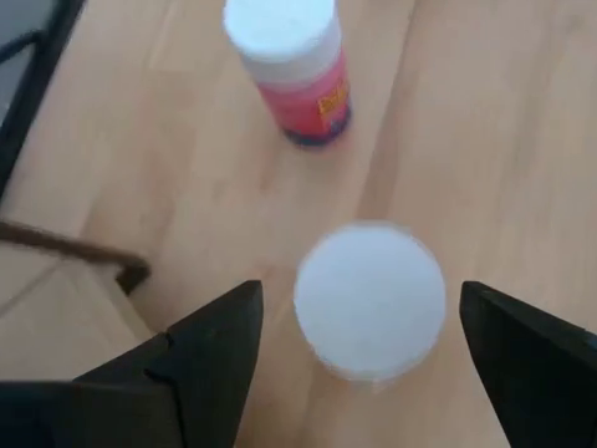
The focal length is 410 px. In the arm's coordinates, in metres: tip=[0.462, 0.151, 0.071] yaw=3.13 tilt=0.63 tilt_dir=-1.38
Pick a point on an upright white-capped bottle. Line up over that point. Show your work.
Upright white-capped bottle: pixel (367, 299)
Spot straight below the gripper: (368, 299)
Error right in the picture ≈ -0.001 m
Error up in the picture ≈ 0.000 m
Picture right, in the arm's axes = (cos(yaw), sin(yaw)) = (cos(3.13), sin(3.13)) = (-1.000, 0.012)
Picture up, in the arm's axes = (-sin(yaw), cos(yaw)) = (-0.012, -1.000)
Move = error right · picture right + error up · picture up = -0.001 · (-1.000, 0.012) + 0.000 · (-0.012, -1.000) = (0.001, 0.000) m
New position = tip + move = (0.462, 0.151) + (0.001, 0.000) = (0.463, 0.151) m
Length of the move = √(0.001² + 0.000²) = 0.001 m
Already lined up (within 0.02 m)? 0.001 < 0.02, so yes
